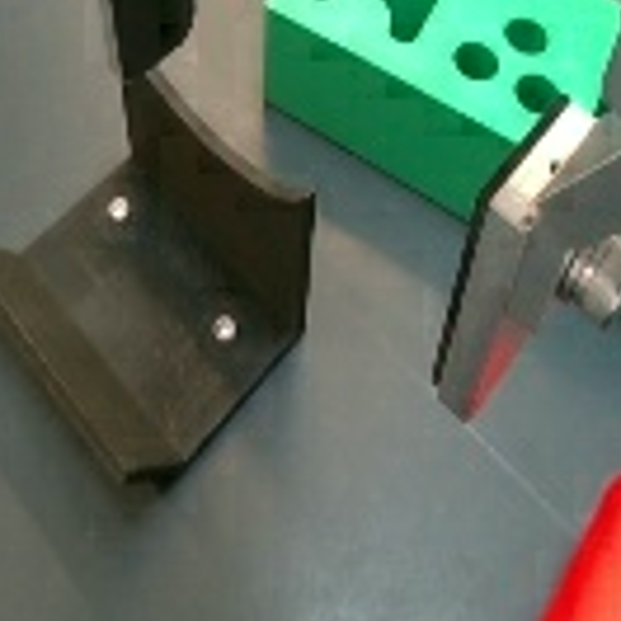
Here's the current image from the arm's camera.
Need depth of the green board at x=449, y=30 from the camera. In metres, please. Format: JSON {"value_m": 0.374}
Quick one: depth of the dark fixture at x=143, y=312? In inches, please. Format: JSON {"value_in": 13.3}
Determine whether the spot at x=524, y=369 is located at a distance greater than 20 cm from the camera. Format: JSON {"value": true}
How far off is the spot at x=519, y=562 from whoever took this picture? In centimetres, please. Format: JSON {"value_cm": 30.6}
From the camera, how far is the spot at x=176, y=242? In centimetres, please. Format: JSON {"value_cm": 35.6}
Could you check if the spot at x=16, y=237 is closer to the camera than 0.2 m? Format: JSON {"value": false}
